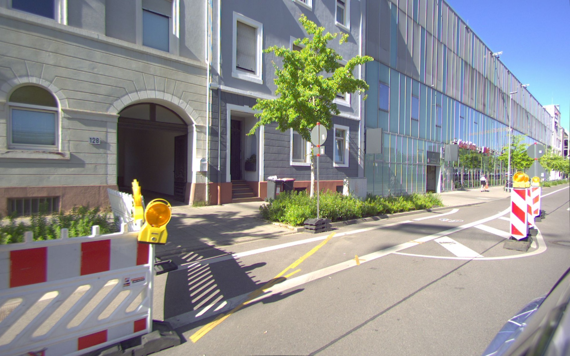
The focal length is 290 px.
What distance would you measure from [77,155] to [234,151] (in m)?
6.44

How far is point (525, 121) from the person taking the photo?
53.5 m

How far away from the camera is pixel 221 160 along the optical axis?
38.8ft

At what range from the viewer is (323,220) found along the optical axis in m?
8.16

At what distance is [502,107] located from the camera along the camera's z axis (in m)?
42.1

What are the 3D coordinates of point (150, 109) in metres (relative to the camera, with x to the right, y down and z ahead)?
(-4.71, -2.24, 10.63)

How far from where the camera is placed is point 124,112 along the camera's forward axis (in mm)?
10079

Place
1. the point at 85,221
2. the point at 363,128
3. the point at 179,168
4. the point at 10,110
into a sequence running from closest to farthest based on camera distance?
the point at 85,221
the point at 10,110
the point at 179,168
the point at 363,128

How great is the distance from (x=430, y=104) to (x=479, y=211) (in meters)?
14.5

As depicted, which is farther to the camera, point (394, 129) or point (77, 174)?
point (394, 129)

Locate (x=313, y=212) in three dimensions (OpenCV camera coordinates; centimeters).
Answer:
(95, 108, 883)

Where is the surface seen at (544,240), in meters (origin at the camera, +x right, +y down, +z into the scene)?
(6.38, 1.54, 7.14)

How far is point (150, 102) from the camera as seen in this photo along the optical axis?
418 inches

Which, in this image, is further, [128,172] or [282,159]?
[128,172]

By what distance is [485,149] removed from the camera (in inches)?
1430

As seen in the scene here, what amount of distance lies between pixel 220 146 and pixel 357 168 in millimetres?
9625

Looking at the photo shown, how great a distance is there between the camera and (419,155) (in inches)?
956

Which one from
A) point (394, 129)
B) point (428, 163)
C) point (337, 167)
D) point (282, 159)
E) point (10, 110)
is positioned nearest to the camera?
point (10, 110)

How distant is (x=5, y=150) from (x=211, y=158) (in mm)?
5866

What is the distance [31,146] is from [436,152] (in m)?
27.9

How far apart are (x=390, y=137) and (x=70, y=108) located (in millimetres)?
18916

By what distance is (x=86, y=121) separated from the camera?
8745 mm

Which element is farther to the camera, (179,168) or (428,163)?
(428,163)
